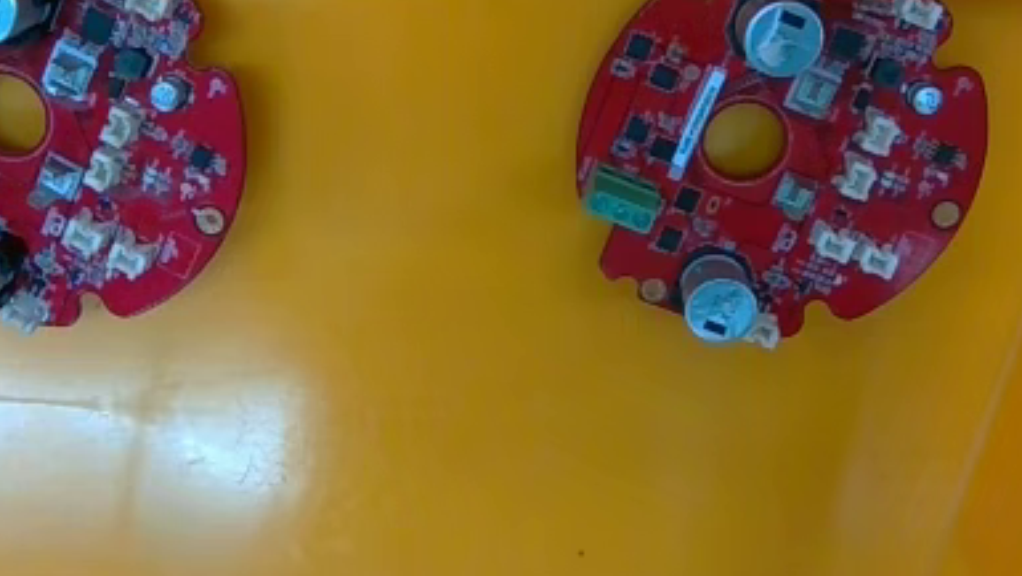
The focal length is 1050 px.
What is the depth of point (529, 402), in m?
0.27
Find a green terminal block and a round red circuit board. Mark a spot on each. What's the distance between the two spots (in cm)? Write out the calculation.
Green terminal block: at (611, 197), depth ≈ 23.1 cm
Round red circuit board: at (874, 163), depth ≈ 23.6 cm
Offset in the image plane ≈ 6.1 cm
Depth offset = 23.6 − 23.1 = 0.5 cm
Straight-line distance = √(offset in the image plane² + depth offset²) = √(6.1² + 0.5²) = 6.1 cm
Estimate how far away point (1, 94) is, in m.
0.23
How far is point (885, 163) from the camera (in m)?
0.24
